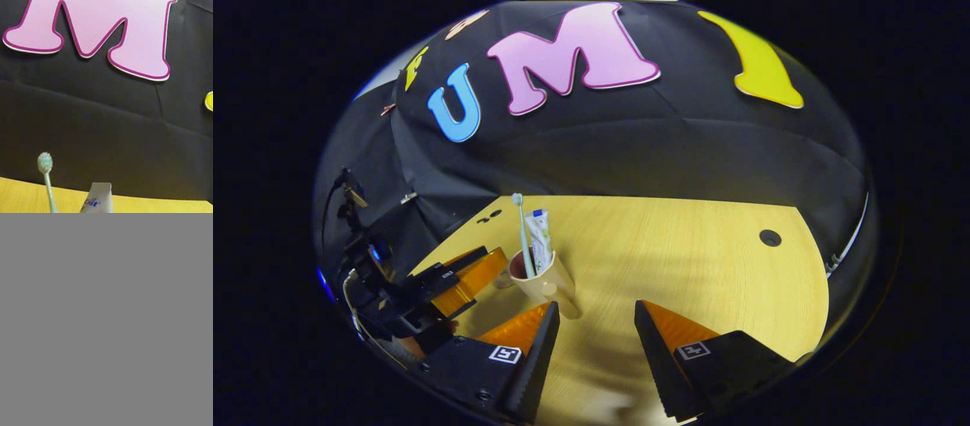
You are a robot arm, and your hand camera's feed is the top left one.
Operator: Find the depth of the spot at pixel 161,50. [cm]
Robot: The spot at pixel 161,50 sits 45.9 cm from the camera.
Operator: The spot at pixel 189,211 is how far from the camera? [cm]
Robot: The spot at pixel 189,211 is at a depth of 49.2 cm.
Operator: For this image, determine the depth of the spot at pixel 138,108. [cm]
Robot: The estimated depth of the spot at pixel 138,108 from the camera is 46.4 cm.
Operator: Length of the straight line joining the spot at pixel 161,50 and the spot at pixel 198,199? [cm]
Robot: The distance from the spot at pixel 161,50 to the spot at pixel 198,199 is 51.4 cm.
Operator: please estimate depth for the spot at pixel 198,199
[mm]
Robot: The spot at pixel 198,199 is at a depth of 579 mm.
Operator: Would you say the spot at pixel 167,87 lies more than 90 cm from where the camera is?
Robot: Nope.
